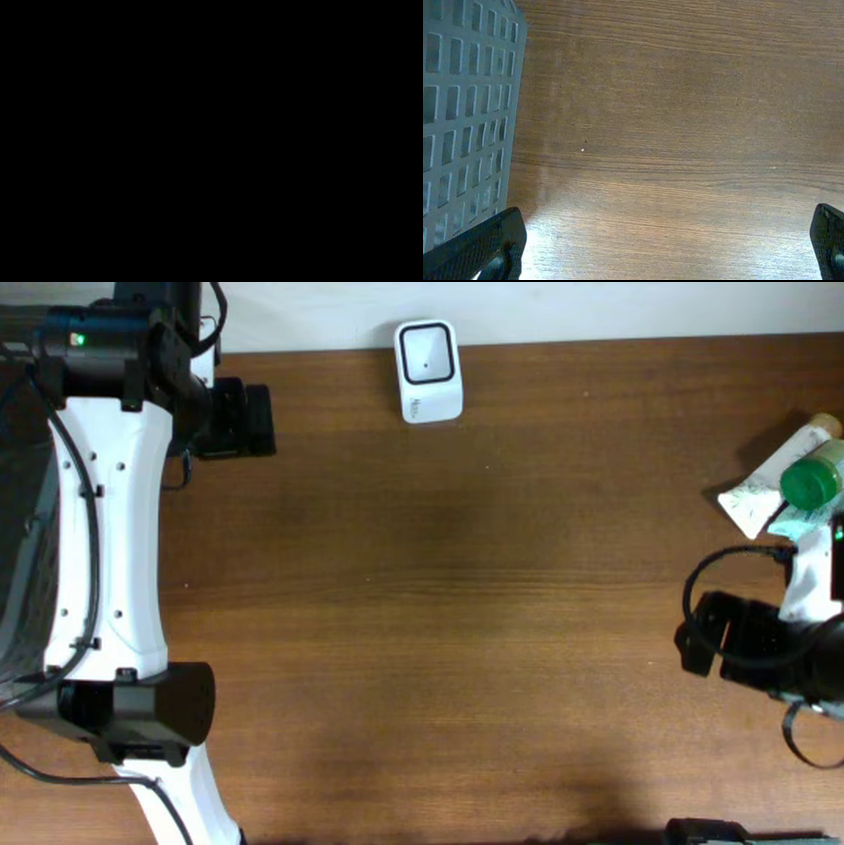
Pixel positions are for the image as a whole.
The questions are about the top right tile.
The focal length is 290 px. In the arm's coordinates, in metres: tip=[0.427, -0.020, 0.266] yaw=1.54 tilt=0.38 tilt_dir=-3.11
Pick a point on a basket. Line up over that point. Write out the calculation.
Basket: pixel (446, 92)
Where the gripper would land: (675, 129)
Error right in the image ≈ -0.178 m
Error up in the image ≈ 0.043 m
Image right, in the arm's axes = (cos(yaw), sin(yaw)) = (cos(1.54), sin(1.54)) = (0.031, 1.000)
Image up, in the arm's axes = (-sin(yaw), cos(yaw)) = (-1.000, 0.031)
Move = error right × image right + error up × image up = -0.178 × (0.031, 1.000) + 0.043 × (-1.000, 0.031) = (-0.049, -0.177) m
New position = tip + move = (0.427, -0.020) + (-0.049, -0.177) = (0.378, -0.197) m
Distance to move = √((-0.049)² + (-0.177)²) = 0.184 m
Already lined up (within 0.02 m)? 0.184 ≥ 0.02, so no
